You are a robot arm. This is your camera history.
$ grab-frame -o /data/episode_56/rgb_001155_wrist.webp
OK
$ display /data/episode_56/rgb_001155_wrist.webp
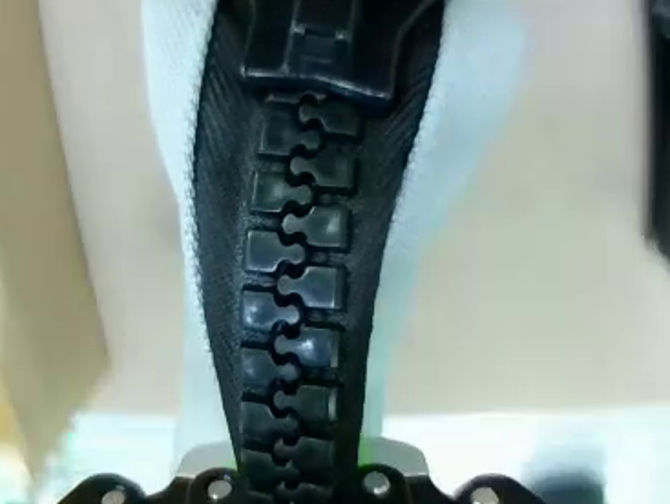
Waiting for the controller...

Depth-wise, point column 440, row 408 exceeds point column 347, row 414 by 9 inches.
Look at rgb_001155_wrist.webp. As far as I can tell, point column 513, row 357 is 12 inches from the camera.
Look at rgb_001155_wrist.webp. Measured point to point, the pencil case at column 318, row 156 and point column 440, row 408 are 10 inches apart.
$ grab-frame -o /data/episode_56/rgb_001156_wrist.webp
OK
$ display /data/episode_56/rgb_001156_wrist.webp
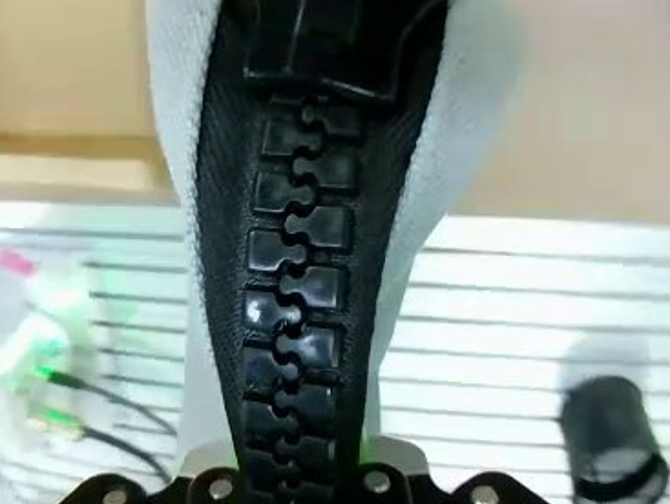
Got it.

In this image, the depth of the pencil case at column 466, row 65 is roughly 4 inches.
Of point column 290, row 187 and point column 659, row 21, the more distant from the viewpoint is point column 659, row 21.
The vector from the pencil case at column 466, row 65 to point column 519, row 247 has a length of 17 inches.
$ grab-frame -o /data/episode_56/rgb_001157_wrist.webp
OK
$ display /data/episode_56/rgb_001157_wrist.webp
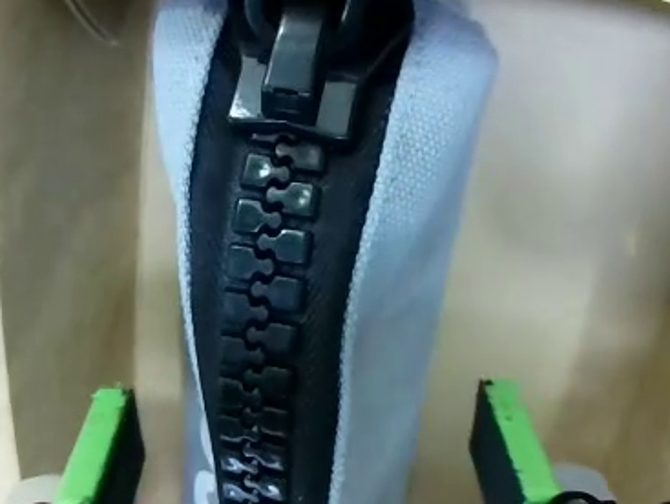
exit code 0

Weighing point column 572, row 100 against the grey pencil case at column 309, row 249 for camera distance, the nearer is the grey pencil case at column 309, row 249.
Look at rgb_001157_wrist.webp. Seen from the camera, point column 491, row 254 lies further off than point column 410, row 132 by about 4 inches.
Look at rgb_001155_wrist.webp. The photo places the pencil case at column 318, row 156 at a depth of 3 inches.
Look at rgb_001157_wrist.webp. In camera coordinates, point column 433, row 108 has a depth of 5 inches.
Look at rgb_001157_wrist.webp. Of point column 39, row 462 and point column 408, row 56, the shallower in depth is point column 408, row 56.
